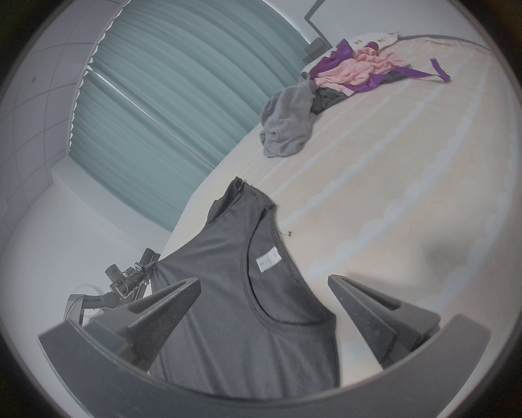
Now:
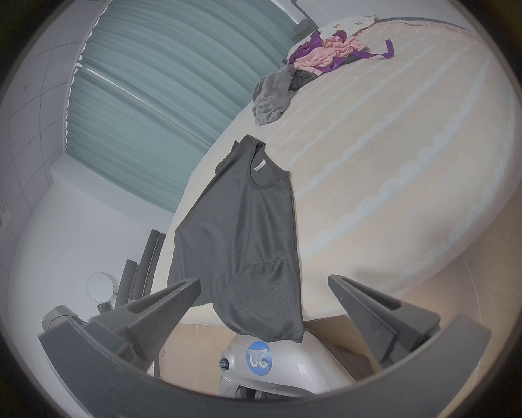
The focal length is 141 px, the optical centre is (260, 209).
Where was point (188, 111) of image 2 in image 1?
[192, 130]
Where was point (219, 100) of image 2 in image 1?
[225, 120]
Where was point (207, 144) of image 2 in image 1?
[209, 165]
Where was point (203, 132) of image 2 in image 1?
[206, 153]
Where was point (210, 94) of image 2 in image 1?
[215, 113]
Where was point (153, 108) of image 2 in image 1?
[156, 122]
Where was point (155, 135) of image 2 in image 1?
[156, 151]
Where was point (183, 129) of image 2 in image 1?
[185, 148]
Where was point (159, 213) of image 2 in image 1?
[155, 231]
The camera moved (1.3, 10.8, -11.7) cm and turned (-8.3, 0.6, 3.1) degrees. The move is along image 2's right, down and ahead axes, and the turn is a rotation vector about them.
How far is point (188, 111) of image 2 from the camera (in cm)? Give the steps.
Match in image 1: (192, 130)
Lens distortion: too large to triangulate
Estimated depth ≈ 129.3 cm
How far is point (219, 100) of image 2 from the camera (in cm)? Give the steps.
Match in image 1: (225, 120)
Lens distortion: too large to triangulate
Estimated depth ≈ 126.0 cm
